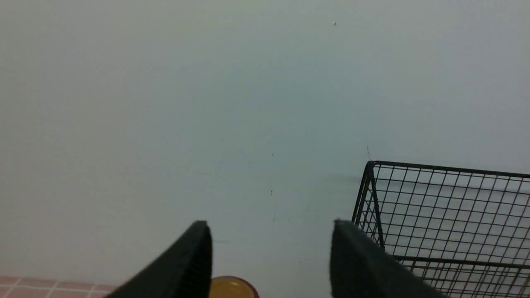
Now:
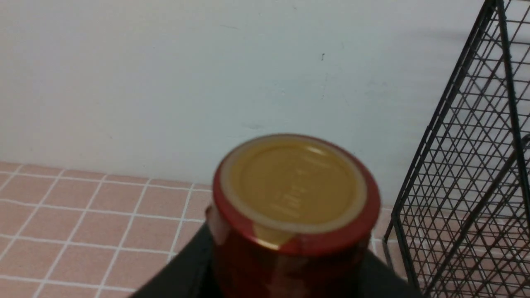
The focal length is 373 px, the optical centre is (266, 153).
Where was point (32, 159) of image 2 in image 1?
[30, 272]
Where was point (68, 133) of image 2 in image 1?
[67, 250]
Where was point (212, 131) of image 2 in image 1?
hidden
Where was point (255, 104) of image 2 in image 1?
[223, 224]
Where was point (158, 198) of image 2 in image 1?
out of view
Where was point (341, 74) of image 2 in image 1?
[287, 202]
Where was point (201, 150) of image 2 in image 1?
hidden
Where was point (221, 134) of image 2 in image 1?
hidden
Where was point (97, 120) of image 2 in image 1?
[93, 239]
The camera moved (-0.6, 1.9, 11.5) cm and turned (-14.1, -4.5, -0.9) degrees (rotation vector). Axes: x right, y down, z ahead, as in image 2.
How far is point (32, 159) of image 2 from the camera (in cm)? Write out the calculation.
In image 1: (30, 272)
Lens distortion: small
Corrected for the turn = (30, 272) rotated by (14.1, 4.5, 0.9) degrees = (77, 170)
Shift in x = 77 - 32 = 45 px
Pixels from centre = 77 - 266 = -189 px
Depth = (focal length * move right - pixels from centre * move ahead) / shift = (373 * (-0.6) - (-189) * 11.5) / 45 = (-223.8 - (-2173.5)) / 45 = 1949.7 / 45 = 43.3 cm
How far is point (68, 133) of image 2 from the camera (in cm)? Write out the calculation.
In image 1: (67, 250)
Lens distortion: small
Corrected for the turn = (67, 250) rotated by (14.1, 4.5, 0.9) degrees = (108, 152)
Shift in x = 108 - 68 = 40 px
Pixels from centre = 108 - 266 = -158 px
Depth = (focal length * move right - pixels from centre * move ahead) / shift = (373 * (-0.6) - (-158) * 11.5) / 40 = (-223.8 - (-1817)) / 40 = 1593.2 / 40 = 39.8 cm
